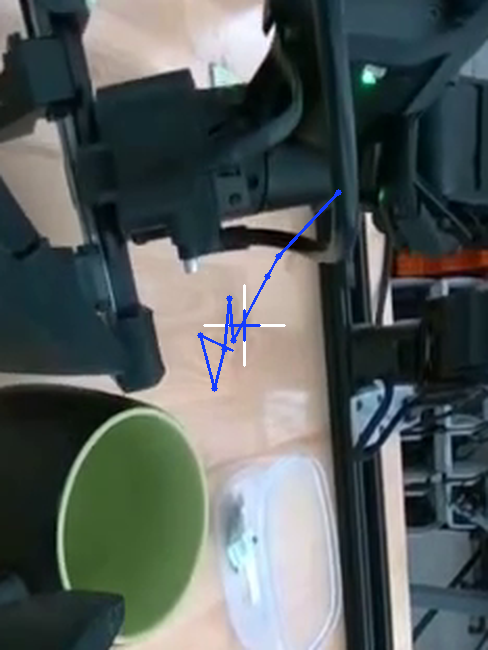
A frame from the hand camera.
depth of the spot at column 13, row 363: 9 cm
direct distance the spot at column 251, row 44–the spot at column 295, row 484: 35 cm
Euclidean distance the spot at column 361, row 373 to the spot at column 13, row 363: 55 cm
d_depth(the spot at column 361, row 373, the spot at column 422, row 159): 33 cm
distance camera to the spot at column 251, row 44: 55 cm
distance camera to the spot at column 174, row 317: 44 cm
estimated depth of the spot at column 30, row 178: 34 cm
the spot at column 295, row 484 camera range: 55 cm
